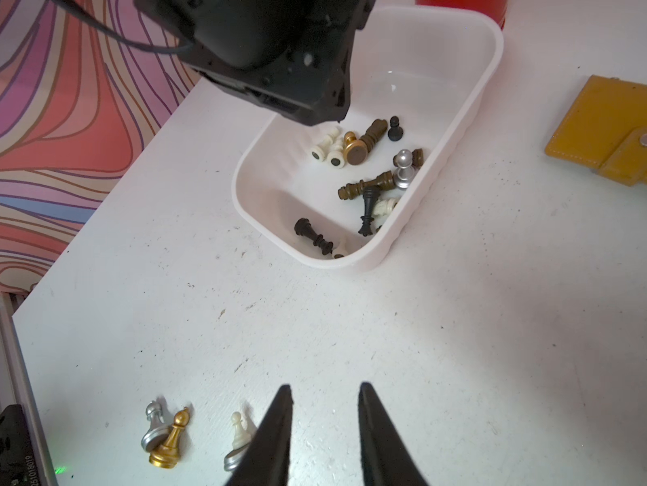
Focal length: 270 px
camera to the spot at (470, 152) longer than camera to the spot at (201, 257)?
A: Yes
B: No
B: No
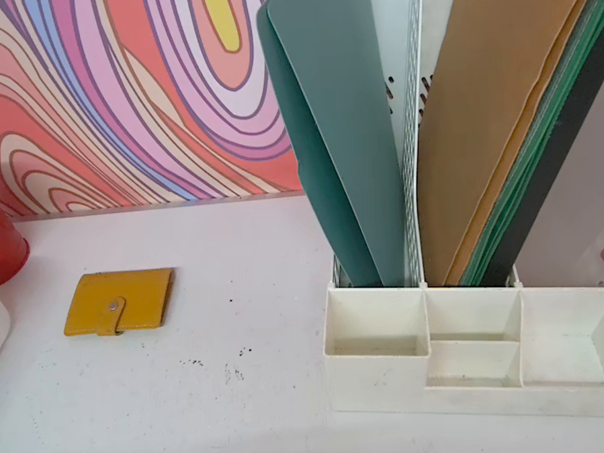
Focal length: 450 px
camera to the spot at (511, 57) longer than camera to the spot at (401, 209)?
A: No
B: Yes
A: No
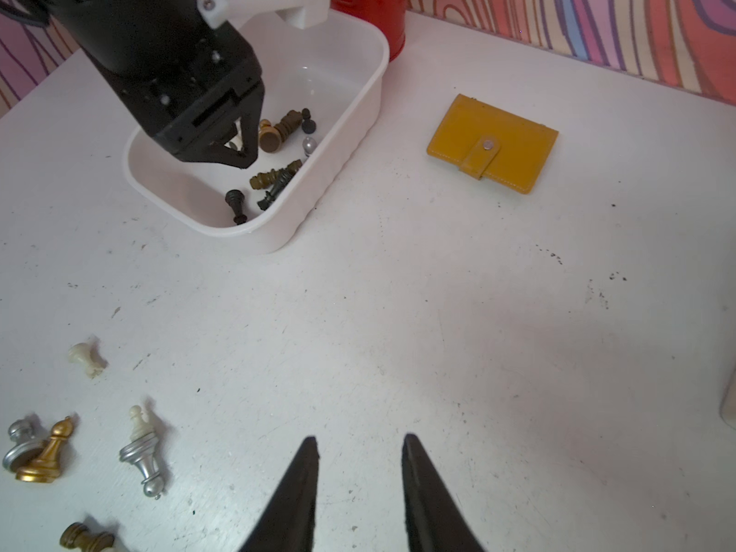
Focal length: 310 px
camera to the spot at (368, 382) longer than camera to the spot at (275, 162)?
A: Yes
B: No
B: No
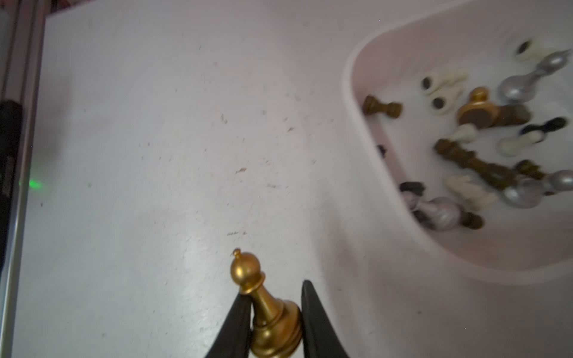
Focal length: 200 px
camera to the spot at (329, 69) longer than camera to the spot at (462, 293)?
A: No
B: Yes
B: Yes
